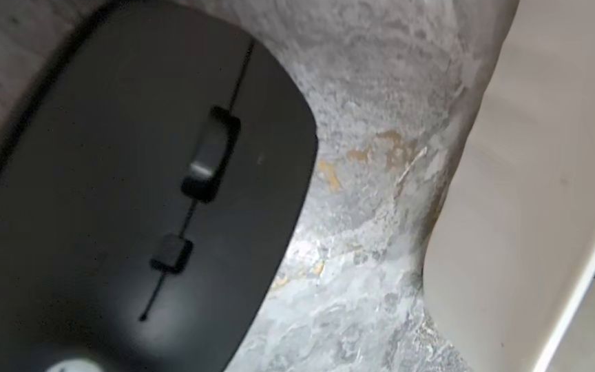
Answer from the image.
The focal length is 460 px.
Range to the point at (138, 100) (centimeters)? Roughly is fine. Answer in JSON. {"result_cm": 9}
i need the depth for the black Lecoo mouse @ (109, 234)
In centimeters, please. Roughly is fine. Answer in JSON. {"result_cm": 9}
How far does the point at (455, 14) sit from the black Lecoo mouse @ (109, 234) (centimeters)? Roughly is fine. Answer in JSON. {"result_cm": 11}
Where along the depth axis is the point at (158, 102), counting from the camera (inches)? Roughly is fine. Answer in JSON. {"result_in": 4}
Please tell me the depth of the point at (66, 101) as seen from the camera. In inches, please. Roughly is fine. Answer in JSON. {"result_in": 3}
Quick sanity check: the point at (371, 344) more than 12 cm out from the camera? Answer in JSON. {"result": true}
